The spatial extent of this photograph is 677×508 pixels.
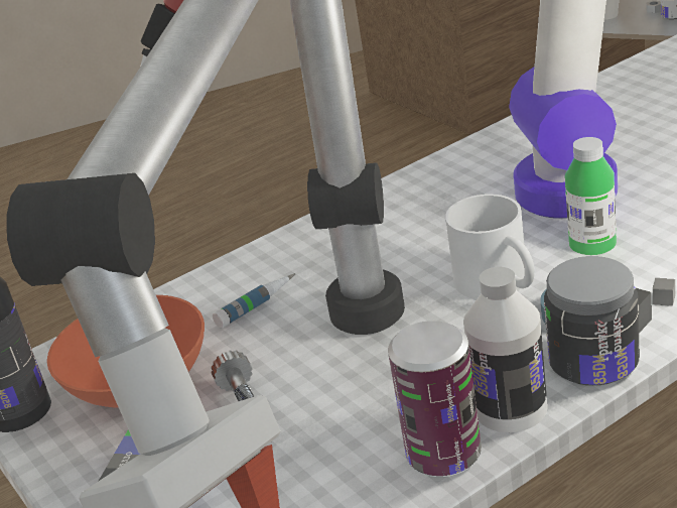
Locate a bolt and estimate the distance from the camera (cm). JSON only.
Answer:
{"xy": [233, 374], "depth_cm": 108.6}

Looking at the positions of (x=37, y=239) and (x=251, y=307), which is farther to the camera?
(x=251, y=307)

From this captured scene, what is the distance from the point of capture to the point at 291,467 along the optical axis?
1.002 meters

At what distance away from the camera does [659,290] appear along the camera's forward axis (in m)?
1.103

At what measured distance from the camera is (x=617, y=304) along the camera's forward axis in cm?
98.1

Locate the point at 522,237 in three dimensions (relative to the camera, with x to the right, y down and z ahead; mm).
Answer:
(189, -17, 1157)

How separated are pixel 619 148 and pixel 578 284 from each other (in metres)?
0.444

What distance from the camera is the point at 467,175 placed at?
55.03 inches

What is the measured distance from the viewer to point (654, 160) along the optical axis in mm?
1355

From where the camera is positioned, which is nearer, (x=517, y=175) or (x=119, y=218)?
(x=119, y=218)

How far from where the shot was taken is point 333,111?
104.7 cm

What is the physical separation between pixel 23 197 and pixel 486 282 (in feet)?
1.409

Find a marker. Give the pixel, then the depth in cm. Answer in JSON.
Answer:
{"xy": [248, 301], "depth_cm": 121.0}

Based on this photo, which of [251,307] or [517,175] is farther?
[517,175]

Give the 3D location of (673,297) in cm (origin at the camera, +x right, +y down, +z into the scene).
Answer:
(32.9, 4.3, 110.6)

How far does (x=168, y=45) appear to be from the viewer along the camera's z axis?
0.752 metres

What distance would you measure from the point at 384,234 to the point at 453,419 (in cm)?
42.0

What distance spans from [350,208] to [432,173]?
1.176ft

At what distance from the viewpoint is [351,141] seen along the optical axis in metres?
1.064
